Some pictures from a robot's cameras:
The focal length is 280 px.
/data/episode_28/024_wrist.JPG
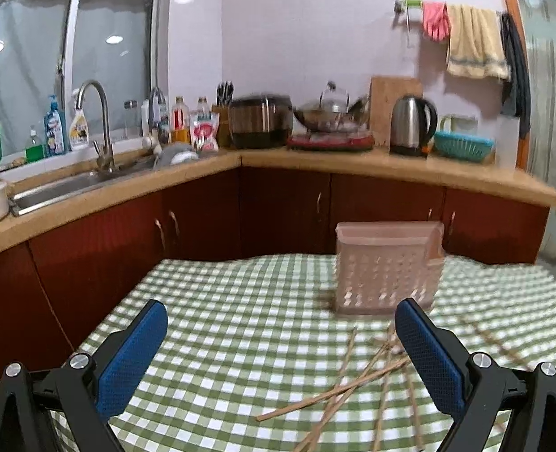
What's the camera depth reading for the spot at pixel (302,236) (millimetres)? 996 mm
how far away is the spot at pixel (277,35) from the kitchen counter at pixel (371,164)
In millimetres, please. 1095 mm
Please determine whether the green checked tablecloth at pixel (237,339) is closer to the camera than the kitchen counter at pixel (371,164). Yes
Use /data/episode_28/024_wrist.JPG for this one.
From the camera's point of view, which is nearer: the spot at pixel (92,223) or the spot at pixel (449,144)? The spot at pixel (92,223)
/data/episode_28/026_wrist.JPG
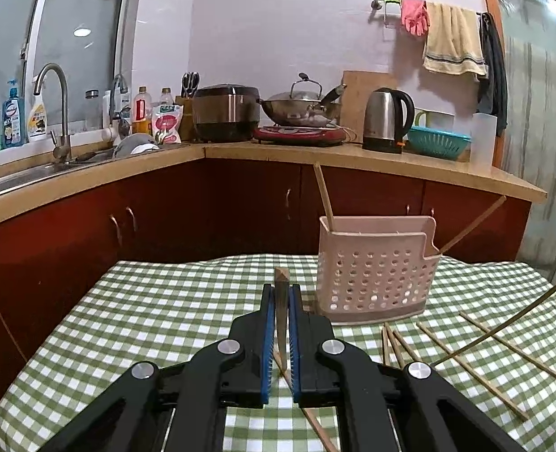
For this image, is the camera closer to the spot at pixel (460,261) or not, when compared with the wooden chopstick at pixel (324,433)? No
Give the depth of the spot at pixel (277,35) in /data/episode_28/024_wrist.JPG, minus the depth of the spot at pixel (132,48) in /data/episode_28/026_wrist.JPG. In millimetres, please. 254 mm
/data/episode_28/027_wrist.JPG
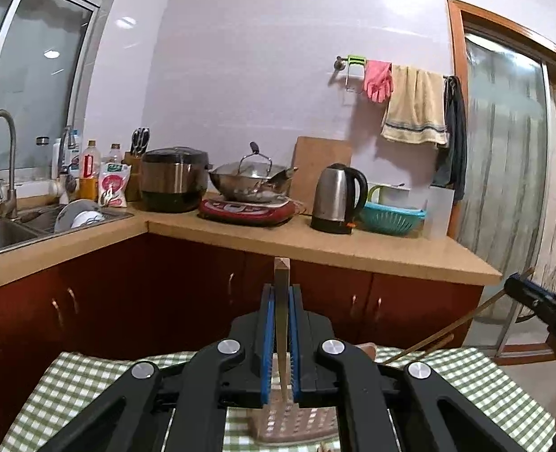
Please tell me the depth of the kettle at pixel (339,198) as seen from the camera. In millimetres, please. 902 mm
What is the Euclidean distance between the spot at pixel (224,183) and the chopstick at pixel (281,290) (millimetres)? 887 mm
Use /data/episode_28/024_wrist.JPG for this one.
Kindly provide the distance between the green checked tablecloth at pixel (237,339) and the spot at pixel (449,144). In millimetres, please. 988 mm
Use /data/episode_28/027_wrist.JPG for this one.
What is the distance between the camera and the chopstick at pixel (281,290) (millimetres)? 115 mm
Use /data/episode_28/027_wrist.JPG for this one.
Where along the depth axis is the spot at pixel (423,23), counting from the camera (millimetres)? 980 mm
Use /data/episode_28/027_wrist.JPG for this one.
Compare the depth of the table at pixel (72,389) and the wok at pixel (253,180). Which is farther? The wok
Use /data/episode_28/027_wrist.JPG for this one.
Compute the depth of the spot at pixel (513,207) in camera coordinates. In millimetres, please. 1236 mm
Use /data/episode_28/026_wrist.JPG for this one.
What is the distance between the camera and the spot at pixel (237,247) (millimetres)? 1003 mm
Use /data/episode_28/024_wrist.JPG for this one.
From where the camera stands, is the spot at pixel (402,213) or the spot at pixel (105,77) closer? The spot at pixel (402,213)
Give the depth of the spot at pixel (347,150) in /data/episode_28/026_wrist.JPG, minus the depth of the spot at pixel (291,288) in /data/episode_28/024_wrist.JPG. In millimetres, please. 328 mm
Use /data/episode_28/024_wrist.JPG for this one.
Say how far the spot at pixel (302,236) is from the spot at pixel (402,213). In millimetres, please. 369 mm
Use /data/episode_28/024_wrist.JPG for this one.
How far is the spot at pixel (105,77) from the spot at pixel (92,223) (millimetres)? 1046 mm
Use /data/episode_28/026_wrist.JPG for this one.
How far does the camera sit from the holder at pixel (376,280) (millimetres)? 352 mm
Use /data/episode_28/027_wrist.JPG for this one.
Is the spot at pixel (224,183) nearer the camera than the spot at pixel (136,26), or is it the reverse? The spot at pixel (224,183)
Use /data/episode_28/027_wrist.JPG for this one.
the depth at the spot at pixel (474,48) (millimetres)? 1108 mm
